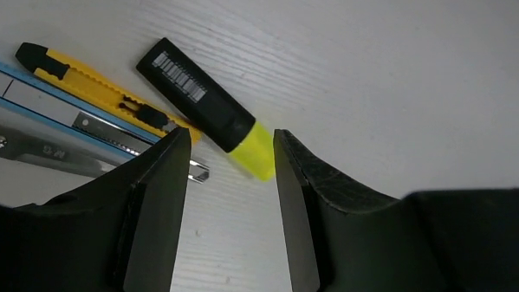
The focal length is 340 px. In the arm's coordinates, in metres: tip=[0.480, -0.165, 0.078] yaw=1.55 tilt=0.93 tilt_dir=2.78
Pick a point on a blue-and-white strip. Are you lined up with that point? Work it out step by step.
Blue-and-white strip: at (7, 89)
Where the gripper would land, going straight down: (200, 125)
Error right in the image: about -0.091 m
Error up in the image: about 0.021 m
Image right, in the arm's axes = (cos(yaw), sin(yaw)) = (cos(1.55), sin(1.55)) = (0.021, 1.000)
Image up, in the arm's axes = (-sin(yaw), cos(yaw)) = (-1.000, 0.021)
Move = error right * image right + error up * image up = -0.091 * (0.021, 1.000) + 0.021 * (-1.000, 0.021) = (-0.023, -0.091) m
Target = tip + move = (0.480, -0.165) + (-0.023, -0.091) = (0.457, -0.256) m
Length of the move = sqrt((-0.023)^2 + (-0.091)^2) = 0.094 m
Lined up (within 0.02 m)? 0.094 >= 0.02, so no
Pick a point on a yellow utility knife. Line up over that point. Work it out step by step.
Yellow utility knife: at (107, 97)
Where the gripper would land, going straight down: (200, 125)
Error right in the image: about -0.048 m
Error up in the image: about 0.016 m
Image right, in the arm's axes = (cos(yaw), sin(yaw)) = (cos(1.55), sin(1.55)) = (0.021, 1.000)
Image up, in the arm's axes = (-sin(yaw), cos(yaw)) = (-1.000, 0.021)
Move = error right * image right + error up * image up = -0.048 * (0.021, 1.000) + 0.016 * (-1.000, 0.021) = (-0.017, -0.048) m
Target = tip + move = (0.480, -0.165) + (-0.017, -0.048) = (0.463, -0.213) m
Length of the move = sqrt((-0.017)^2 + (-0.048)^2) = 0.051 m
Lined up before moving (within 0.02 m)? 0.051 >= 0.02, so no
